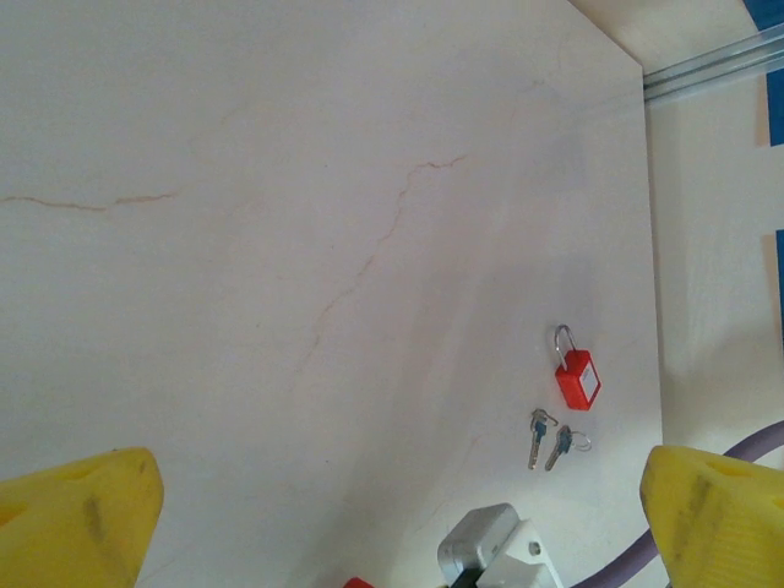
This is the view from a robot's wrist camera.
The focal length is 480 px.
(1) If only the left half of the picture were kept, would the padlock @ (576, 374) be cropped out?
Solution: Yes.
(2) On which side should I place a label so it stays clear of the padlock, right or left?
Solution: Left.
